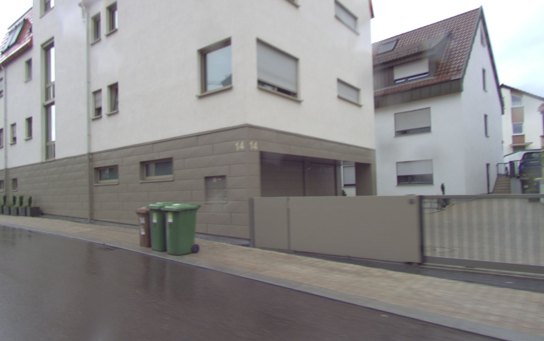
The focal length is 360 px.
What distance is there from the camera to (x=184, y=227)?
747 centimetres

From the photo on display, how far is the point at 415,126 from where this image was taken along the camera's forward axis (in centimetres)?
2105

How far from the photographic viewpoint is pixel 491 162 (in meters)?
23.1

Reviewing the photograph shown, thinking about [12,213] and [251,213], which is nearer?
[251,213]

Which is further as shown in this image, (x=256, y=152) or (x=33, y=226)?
(x=33, y=226)

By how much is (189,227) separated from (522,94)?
41.6 m

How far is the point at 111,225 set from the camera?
1259cm

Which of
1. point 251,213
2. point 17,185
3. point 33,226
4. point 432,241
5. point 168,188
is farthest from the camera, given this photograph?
point 17,185

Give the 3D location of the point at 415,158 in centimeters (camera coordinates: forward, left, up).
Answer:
(2094, -812, 65)

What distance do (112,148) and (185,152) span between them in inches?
154

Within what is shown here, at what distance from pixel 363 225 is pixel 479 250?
2.85 meters

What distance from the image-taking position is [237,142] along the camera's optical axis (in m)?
9.00

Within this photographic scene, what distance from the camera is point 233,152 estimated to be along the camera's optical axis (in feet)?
29.8

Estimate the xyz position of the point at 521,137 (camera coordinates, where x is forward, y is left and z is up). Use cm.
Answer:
(3784, -2514, 326)

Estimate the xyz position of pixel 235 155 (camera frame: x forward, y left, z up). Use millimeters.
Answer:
(9061, 927, 368)

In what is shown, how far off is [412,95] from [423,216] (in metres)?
16.1

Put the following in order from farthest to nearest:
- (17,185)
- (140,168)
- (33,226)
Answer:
(17,185) → (33,226) → (140,168)

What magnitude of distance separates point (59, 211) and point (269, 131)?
428 inches

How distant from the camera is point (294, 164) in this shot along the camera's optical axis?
13.5 metres

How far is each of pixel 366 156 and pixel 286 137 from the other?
18.8 ft

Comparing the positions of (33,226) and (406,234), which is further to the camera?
(33,226)

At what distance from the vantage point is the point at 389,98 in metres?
21.8

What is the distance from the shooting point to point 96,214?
13.2 m
